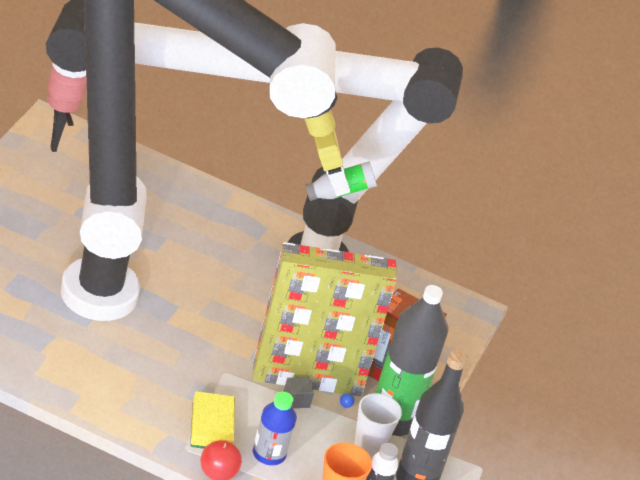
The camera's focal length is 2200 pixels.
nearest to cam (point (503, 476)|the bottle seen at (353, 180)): The bottle seen at (353, 180)
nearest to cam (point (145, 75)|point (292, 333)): Point (292, 333)
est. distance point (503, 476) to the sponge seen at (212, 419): 1.17 meters
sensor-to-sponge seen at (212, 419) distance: 3.78 meters
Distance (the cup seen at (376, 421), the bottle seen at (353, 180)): 0.43 meters
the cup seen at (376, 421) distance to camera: 3.85 meters
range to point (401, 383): 3.80 meters
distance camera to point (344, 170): 3.80 meters
